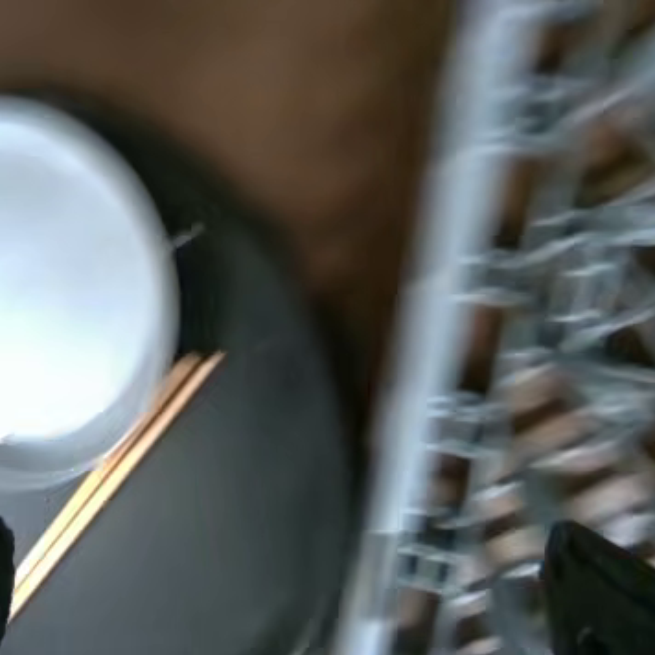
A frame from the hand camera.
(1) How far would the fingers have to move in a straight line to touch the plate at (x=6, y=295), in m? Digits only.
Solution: 0.270
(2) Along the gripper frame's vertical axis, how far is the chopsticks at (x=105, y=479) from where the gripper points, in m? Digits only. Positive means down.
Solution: 0.134
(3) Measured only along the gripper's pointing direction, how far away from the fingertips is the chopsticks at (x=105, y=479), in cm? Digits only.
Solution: 18.5
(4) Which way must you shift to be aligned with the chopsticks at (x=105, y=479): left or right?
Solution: left
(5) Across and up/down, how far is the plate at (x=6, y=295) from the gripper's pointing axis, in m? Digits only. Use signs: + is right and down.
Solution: [-0.144, 0.044]
